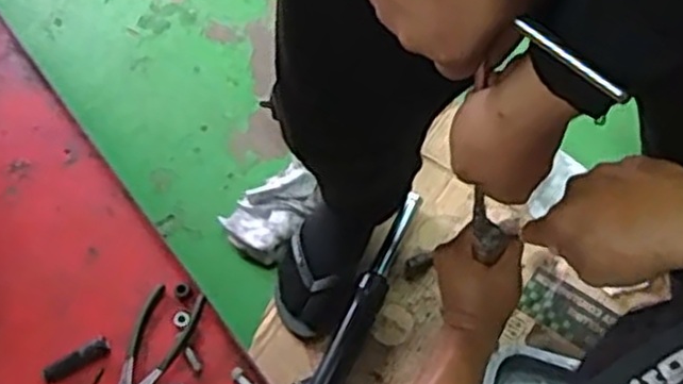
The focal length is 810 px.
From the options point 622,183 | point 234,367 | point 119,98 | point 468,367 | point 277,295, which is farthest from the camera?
point 119,98

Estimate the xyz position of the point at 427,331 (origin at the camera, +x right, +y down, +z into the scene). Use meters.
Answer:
(0.119, 0.192, 1.102)

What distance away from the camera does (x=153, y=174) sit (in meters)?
1.241

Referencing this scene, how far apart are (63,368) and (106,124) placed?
44.2 cm

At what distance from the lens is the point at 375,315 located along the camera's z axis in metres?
1.109

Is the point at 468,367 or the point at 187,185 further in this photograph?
the point at 187,185

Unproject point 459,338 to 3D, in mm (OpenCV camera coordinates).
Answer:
(109, 135, 735)

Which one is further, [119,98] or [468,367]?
[119,98]

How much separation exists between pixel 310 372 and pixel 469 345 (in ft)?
1.308

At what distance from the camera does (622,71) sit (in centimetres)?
56.4

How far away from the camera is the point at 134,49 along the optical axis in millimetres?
1365

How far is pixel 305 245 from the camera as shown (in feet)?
3.700

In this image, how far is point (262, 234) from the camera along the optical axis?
1154 millimetres

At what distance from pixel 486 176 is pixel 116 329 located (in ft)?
1.981

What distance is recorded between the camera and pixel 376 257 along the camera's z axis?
1114mm

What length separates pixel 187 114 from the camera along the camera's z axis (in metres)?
1.287

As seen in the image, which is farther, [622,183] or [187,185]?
[187,185]

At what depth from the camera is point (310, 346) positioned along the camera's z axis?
43.09 inches

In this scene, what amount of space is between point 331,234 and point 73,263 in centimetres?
32.8

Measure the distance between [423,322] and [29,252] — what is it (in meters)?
0.514

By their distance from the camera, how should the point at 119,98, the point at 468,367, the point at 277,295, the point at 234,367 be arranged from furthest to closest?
the point at 119,98 > the point at 277,295 > the point at 234,367 > the point at 468,367

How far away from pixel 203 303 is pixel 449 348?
0.354 metres

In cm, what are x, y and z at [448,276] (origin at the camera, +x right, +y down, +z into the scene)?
(10.3, 8.0, 76.4)
